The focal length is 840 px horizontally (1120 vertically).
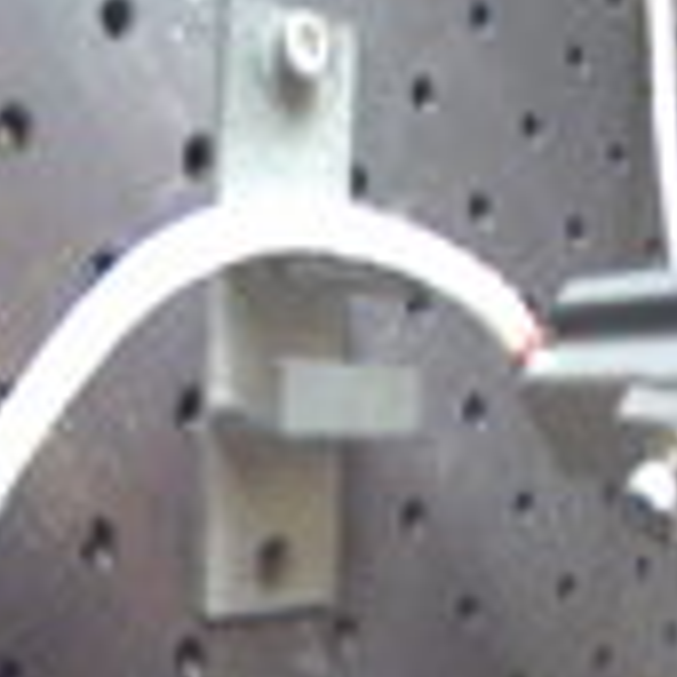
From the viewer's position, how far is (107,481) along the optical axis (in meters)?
0.141

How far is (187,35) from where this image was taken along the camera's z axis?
0.150 m

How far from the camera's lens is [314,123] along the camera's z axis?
162 mm

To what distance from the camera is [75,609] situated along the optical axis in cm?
13.7

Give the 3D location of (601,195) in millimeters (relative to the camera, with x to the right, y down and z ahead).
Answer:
(70, -29, 216)

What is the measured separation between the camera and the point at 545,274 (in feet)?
0.667

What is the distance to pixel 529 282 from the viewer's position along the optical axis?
7.87 inches

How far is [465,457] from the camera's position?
18.8 cm

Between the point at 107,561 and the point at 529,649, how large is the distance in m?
0.110

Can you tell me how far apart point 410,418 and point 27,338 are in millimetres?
65

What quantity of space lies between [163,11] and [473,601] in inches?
4.72

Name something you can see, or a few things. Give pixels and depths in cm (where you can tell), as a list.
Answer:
- cable (75, 346)
- fixture (282, 457): 15.8 cm

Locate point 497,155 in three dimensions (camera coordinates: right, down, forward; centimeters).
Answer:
(3.7, -3.3, 19.4)

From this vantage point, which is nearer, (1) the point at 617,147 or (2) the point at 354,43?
(2) the point at 354,43

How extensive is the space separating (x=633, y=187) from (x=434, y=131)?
0.074 meters

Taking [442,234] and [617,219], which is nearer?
[442,234]

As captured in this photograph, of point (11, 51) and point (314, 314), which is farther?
point (314, 314)

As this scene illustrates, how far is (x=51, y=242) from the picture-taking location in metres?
0.136
